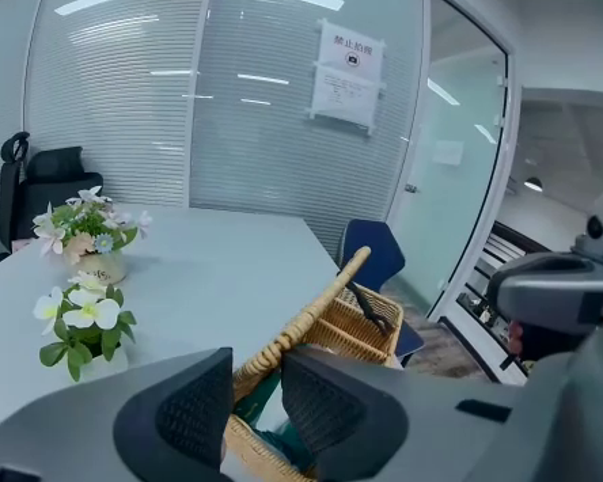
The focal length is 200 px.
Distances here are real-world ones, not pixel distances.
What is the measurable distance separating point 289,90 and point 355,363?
102.9 centimetres

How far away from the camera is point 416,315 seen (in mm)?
1771

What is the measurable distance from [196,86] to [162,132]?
256mm

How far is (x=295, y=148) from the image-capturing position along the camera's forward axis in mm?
918

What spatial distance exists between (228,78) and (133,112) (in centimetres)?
45.7

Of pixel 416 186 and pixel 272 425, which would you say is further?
pixel 416 186

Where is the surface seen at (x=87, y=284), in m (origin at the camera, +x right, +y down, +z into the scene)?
(-0.227, 0.046, 0.144)

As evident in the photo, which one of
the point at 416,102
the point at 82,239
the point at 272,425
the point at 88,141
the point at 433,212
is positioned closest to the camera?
the point at 272,425

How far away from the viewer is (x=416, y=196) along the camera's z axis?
2027 mm

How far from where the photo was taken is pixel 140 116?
2.151ft

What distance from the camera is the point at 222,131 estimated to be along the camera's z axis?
31.64 inches

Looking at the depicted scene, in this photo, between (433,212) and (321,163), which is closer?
(321,163)

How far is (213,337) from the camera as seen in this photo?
0.966 ft

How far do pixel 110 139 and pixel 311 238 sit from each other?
103.6cm

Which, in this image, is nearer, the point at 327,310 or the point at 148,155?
the point at 327,310

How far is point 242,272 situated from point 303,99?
0.816 meters

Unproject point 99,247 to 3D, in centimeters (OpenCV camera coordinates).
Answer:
(-34.6, 0.9, 25.0)

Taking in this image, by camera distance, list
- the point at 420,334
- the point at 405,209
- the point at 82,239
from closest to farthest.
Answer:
the point at 82,239, the point at 420,334, the point at 405,209

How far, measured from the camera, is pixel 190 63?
25.08 inches

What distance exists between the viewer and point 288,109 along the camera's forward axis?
84.1 centimetres

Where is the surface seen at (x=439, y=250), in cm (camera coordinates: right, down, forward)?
(126.2, 7.6, 177.2)

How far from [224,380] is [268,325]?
0.913 feet

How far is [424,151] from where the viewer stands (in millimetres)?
1907
